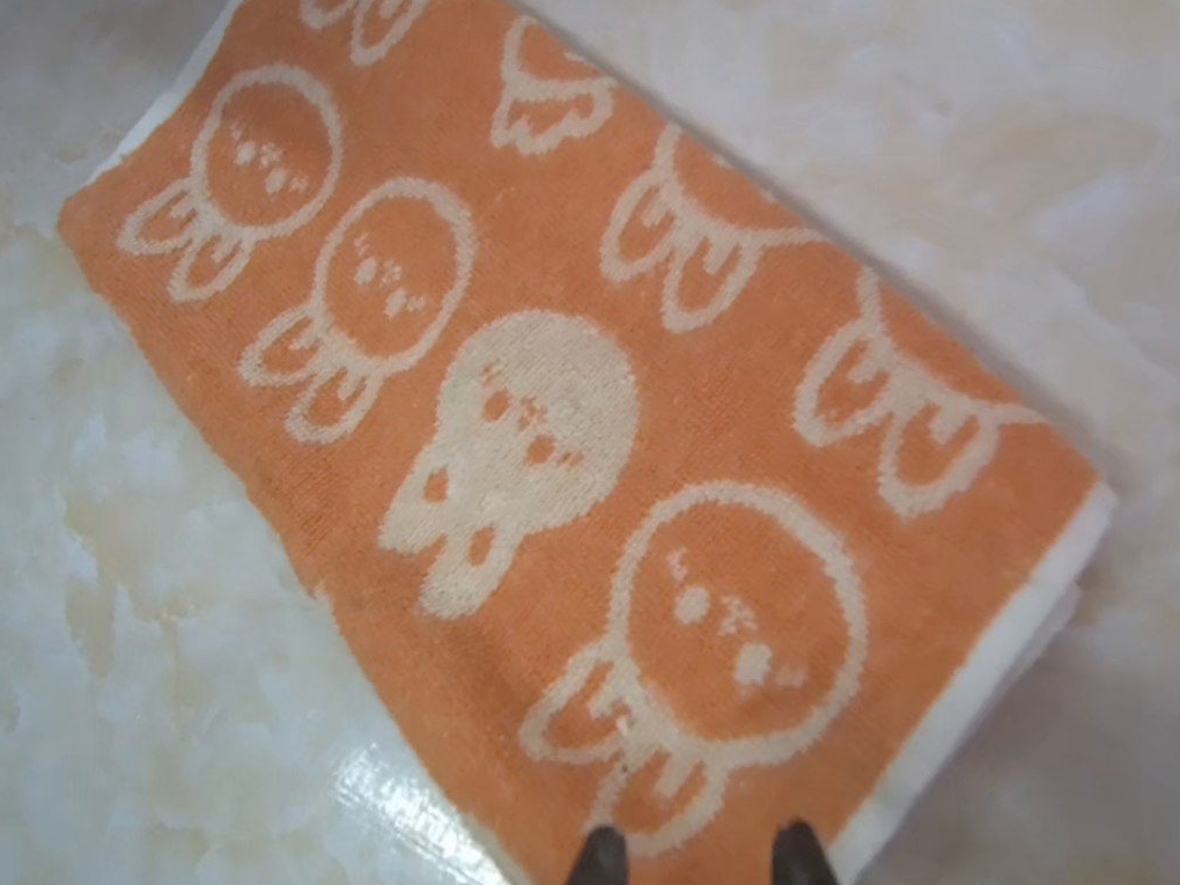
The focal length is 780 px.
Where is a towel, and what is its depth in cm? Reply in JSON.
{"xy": [584, 380], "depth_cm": 16.8}
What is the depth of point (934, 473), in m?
0.142
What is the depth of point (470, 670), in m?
0.153
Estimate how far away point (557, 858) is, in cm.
13.5
